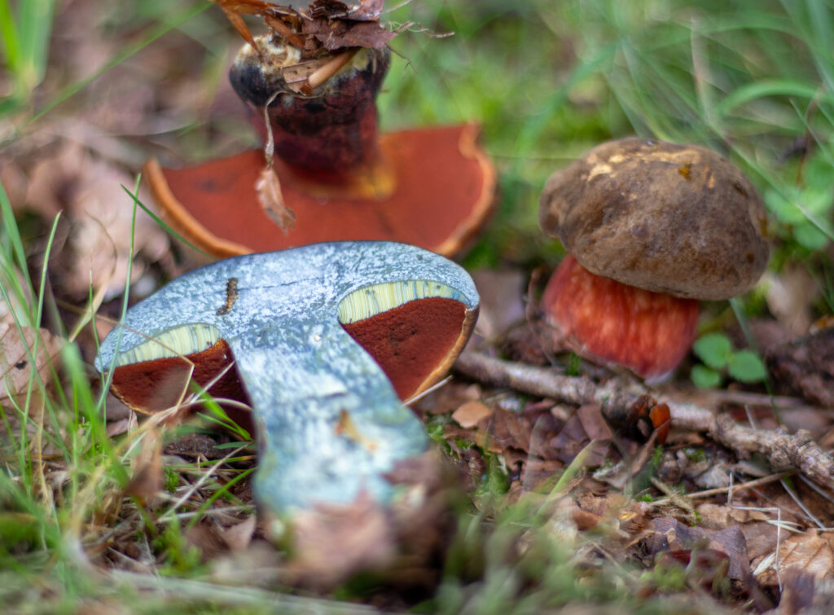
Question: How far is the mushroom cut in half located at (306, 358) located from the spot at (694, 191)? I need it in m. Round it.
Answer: The mushroom cut in half located at (306, 358) and the spot at (694, 191) sit about 0.12 m from each other.

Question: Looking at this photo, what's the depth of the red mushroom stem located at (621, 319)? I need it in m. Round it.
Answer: Looking through the camera, the red mushroom stem located at (621, 319) is about 0.25 m away.

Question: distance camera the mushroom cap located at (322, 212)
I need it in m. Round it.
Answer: The depth at the mushroom cap located at (322, 212) is 0.27 m.

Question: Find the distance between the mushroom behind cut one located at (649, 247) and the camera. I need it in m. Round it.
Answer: The camera sees the mushroom behind cut one located at (649, 247) at a depth of 0.22 m.

